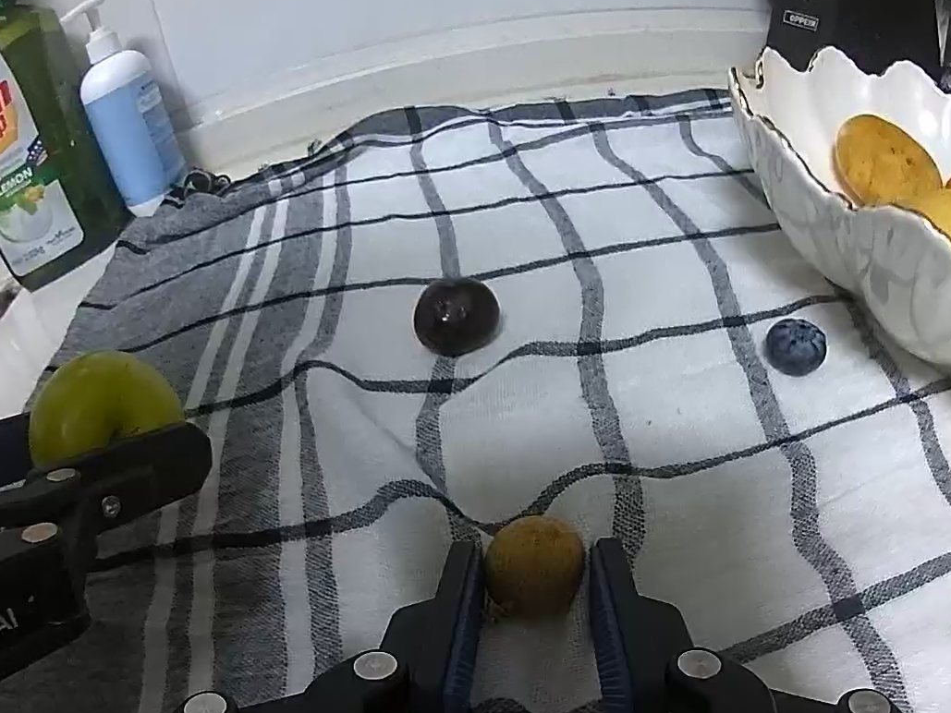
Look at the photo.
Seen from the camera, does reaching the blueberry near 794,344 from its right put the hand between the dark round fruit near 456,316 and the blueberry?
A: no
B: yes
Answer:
A
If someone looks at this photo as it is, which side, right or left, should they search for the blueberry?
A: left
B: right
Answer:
B
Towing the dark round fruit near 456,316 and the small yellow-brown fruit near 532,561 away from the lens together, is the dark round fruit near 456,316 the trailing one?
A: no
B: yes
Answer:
A
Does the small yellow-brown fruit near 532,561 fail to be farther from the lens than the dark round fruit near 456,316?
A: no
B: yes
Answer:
B
